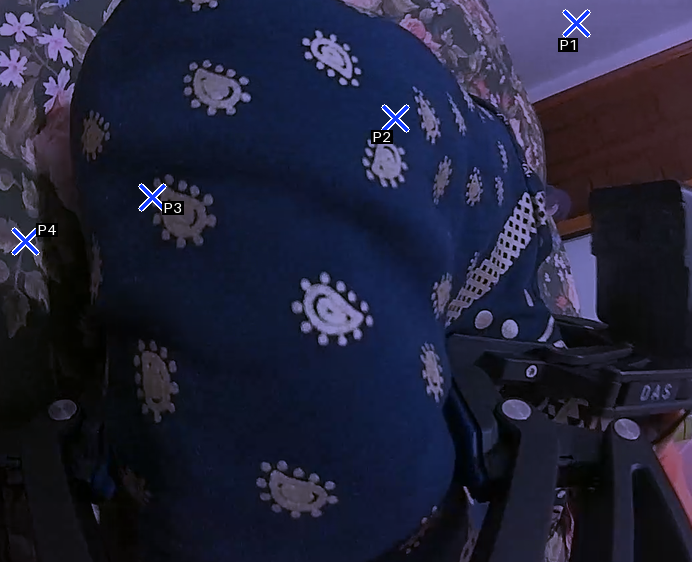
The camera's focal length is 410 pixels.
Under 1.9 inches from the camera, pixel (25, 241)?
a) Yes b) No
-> b)
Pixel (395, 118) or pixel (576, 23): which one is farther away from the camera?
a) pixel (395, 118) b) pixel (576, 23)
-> b)
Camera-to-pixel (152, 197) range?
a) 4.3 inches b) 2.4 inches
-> b)
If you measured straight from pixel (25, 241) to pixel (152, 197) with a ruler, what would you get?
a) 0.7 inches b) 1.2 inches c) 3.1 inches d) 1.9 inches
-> d)
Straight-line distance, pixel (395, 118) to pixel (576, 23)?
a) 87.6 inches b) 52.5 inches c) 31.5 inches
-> a)
